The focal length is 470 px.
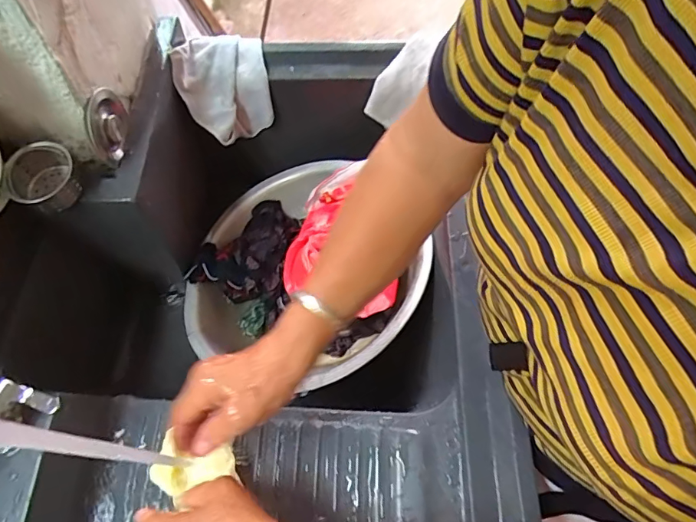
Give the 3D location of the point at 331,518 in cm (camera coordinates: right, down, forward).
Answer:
(-1.8, 24.9, 44.8)

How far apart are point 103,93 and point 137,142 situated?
0.200 ft

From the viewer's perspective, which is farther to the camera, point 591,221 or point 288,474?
point 288,474

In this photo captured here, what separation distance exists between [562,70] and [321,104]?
50.4 centimetres

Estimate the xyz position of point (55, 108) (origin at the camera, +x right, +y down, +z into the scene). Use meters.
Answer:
(-0.308, -0.159, 0.470)

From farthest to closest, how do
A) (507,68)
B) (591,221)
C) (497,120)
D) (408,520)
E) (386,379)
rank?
1. (386,379)
2. (408,520)
3. (497,120)
4. (507,68)
5. (591,221)

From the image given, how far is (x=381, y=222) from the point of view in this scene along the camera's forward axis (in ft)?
1.257

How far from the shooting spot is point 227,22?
1.748 metres

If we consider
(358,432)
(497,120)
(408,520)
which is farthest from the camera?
(358,432)

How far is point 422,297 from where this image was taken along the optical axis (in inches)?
22.33

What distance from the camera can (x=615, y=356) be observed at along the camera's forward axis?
0.809 ft

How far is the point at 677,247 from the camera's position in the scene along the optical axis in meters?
0.217

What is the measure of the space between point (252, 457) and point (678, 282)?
1.343 ft

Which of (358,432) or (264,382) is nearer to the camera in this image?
(264,382)

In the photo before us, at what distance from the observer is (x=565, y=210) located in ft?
0.877

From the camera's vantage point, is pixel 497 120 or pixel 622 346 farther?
pixel 497 120

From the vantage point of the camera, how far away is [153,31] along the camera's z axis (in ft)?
2.003

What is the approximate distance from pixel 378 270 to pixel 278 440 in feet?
0.743

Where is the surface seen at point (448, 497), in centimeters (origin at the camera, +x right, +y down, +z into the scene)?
(8.9, 21.8, 43.9)

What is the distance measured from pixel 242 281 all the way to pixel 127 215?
0.593ft

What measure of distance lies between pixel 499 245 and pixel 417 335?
0.263 metres

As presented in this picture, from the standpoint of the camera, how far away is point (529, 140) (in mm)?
282

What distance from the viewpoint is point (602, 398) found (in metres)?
0.249
